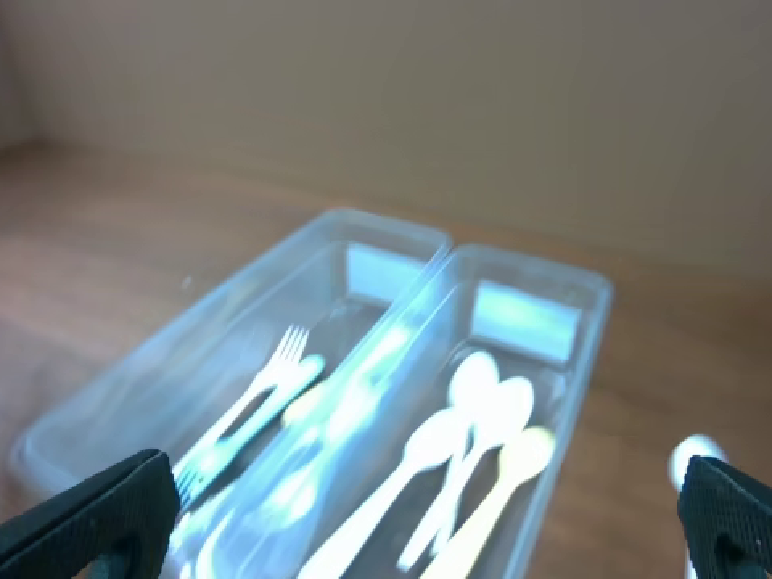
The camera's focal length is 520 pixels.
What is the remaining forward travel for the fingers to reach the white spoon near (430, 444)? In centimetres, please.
Approx. 23.1cm.
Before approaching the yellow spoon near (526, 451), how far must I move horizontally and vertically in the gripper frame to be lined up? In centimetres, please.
The gripper should go 7.1cm to the right and 19.7cm down.
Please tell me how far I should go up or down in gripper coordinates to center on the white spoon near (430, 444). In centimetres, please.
The TCP, moving up or down in the gripper's own frame to center on the white spoon near (430, 444), needs to go 19.5cm down.
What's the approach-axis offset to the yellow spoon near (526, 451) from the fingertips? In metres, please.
0.227m from the fingertips.
